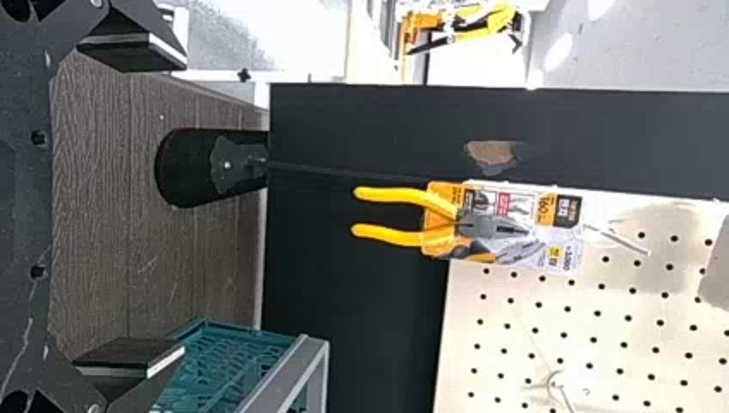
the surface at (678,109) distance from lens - 20 in
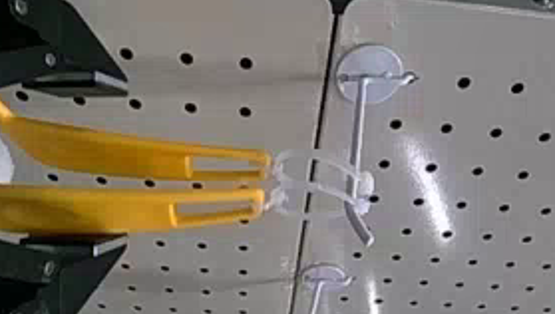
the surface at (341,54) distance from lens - 8 in
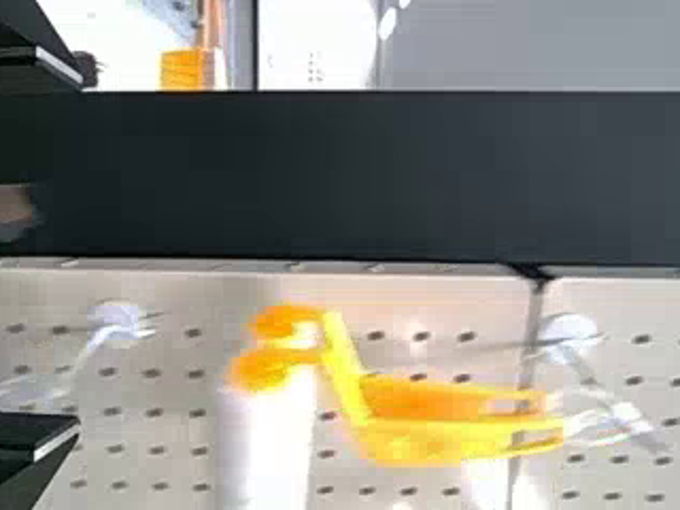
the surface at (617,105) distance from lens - 12 in
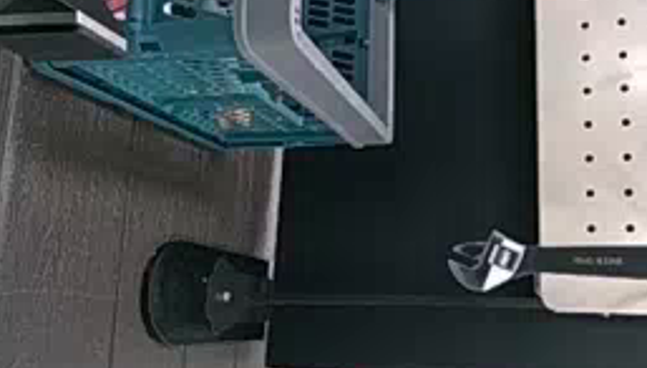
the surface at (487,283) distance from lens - 14 in
